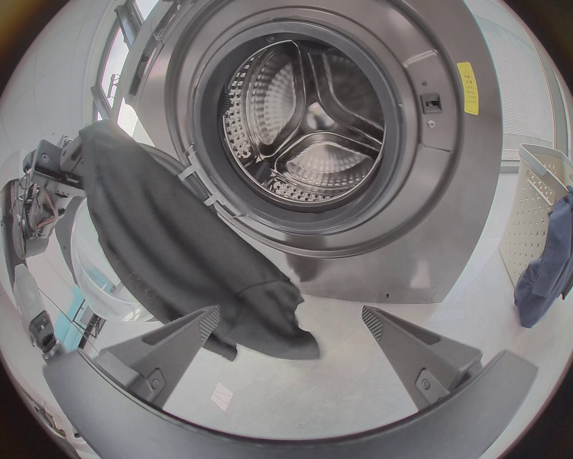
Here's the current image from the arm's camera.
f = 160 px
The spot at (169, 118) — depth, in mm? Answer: 214 mm
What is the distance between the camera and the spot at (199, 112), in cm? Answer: 19.0 cm
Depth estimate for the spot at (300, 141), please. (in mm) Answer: 450 mm
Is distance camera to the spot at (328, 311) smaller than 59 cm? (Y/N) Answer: Y
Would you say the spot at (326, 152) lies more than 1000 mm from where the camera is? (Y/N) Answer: N
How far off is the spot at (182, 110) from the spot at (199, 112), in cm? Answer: 5.2 cm
